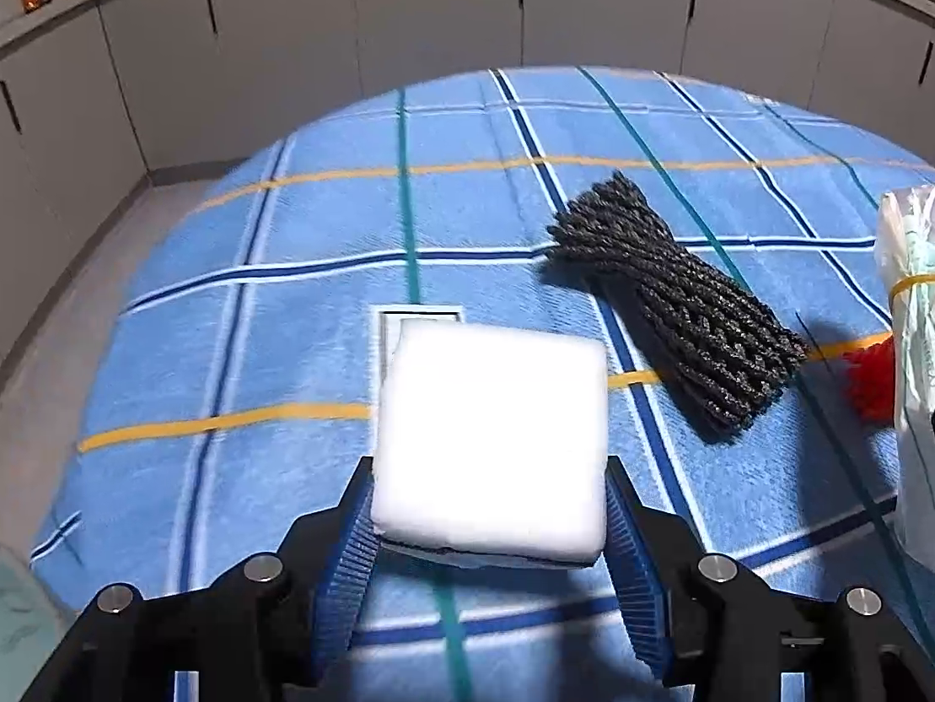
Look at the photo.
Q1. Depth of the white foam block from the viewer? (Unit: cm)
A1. 11.5 centimeters

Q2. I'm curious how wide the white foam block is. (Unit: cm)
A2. 5.1 centimeters

